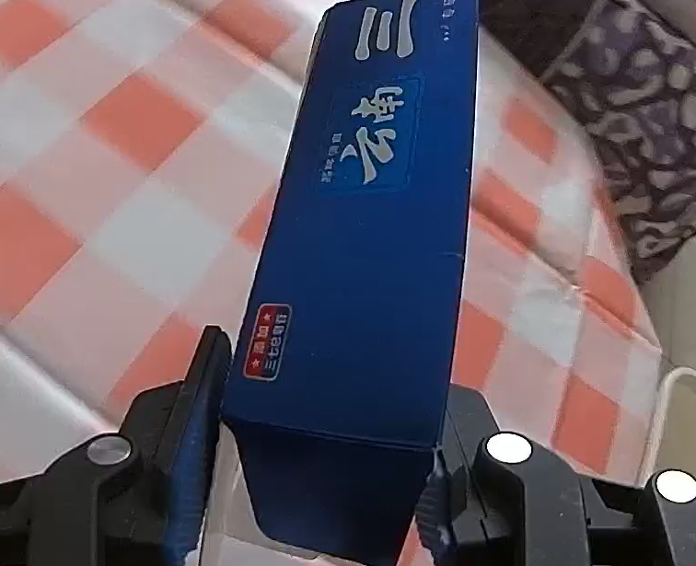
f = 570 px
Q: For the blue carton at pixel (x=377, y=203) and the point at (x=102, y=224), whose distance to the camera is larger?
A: It would be the point at (x=102, y=224).
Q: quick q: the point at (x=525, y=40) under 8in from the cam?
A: no
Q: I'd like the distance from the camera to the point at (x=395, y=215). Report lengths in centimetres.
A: I'd say 9.7cm.
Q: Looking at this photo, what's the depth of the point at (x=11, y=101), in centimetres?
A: The depth is 27.3cm.
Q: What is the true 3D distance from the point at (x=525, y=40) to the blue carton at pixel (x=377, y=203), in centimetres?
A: 50.8cm
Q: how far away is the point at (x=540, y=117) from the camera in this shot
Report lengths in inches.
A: Roughly 18.9in from the viewpoint.
